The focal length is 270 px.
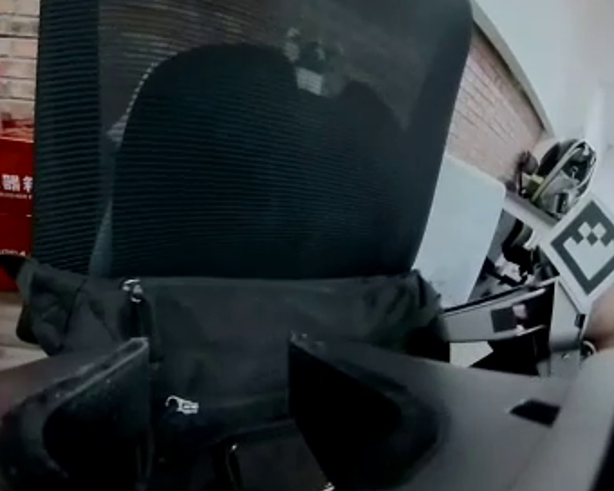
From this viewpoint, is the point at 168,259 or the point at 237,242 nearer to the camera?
the point at 168,259

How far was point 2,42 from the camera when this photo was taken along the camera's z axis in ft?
0.90

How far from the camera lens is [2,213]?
15.15 inches

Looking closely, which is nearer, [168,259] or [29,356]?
[168,259]

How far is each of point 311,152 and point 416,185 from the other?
0.539 ft

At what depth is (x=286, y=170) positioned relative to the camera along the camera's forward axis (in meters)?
0.22

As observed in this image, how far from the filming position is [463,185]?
0.52 meters

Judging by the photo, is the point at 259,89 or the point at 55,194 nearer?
the point at 55,194

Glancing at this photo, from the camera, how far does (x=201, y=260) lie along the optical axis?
204 mm

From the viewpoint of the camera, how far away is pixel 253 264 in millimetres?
236

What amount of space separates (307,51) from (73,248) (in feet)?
0.77

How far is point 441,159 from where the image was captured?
13.74 inches

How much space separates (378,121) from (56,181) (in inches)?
11.11

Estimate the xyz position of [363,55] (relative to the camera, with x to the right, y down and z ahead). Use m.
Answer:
(0.063, -0.172, 0.227)

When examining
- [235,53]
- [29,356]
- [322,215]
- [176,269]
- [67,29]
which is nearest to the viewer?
[67,29]

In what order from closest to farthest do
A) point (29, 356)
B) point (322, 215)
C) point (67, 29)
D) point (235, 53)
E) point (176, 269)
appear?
point (67, 29) < point (235, 53) < point (176, 269) < point (322, 215) < point (29, 356)

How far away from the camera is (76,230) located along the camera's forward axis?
135 mm

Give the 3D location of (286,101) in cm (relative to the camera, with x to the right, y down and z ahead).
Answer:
(-1.1, -11.2, 19.8)

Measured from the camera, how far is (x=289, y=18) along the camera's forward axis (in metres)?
0.17

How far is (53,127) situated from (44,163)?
0.02 meters

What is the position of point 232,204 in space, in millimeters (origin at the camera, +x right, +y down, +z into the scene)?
(-56, -31, 202)

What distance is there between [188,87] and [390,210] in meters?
0.25

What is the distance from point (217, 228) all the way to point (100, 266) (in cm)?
9.3
